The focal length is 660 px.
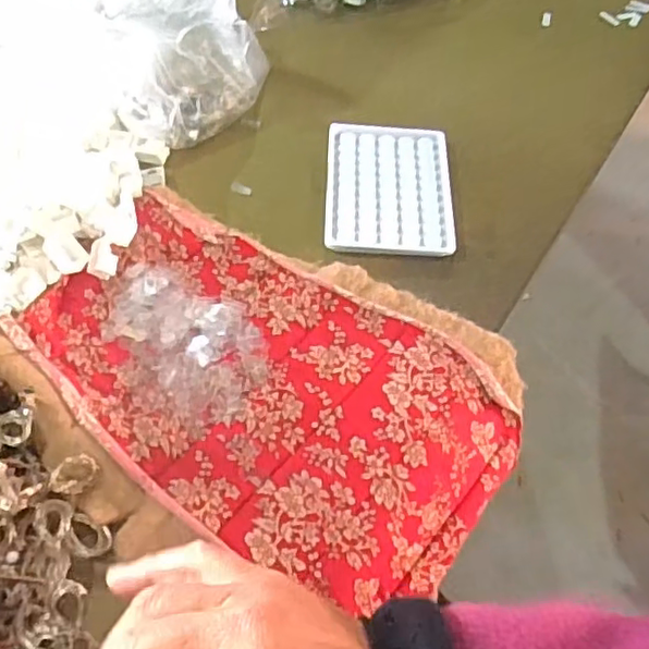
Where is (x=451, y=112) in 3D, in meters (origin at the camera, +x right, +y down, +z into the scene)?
(0.113, -0.188, 0.589)

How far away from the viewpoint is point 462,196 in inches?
20.80

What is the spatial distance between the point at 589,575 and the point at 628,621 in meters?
0.885

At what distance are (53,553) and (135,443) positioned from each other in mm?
72

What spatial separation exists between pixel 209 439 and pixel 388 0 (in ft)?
1.673

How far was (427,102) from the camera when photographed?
1.965ft

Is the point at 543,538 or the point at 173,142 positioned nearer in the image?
the point at 173,142

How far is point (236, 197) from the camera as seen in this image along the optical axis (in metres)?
0.515

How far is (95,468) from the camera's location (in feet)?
1.213

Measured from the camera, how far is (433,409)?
1.340 feet

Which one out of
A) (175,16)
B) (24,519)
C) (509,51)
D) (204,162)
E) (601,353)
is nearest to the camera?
(24,519)

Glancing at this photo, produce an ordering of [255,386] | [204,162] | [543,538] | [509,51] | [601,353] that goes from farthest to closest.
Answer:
[601,353] > [543,538] > [509,51] > [204,162] > [255,386]

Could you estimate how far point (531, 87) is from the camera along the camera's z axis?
61.8 cm

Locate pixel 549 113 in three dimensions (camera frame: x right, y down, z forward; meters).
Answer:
(0.199, -0.187, 0.587)

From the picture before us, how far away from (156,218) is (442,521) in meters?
0.278

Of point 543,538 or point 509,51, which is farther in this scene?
point 543,538

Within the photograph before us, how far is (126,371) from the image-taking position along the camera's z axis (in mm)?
414

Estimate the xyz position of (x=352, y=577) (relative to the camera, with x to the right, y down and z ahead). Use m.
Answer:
(0.015, 0.135, 0.353)

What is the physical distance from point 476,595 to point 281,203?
77.7 centimetres

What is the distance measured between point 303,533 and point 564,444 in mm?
945

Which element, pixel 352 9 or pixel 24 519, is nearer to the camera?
pixel 24 519

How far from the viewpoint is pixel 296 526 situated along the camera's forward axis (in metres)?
0.364

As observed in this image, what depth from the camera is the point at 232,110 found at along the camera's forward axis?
54.6 centimetres
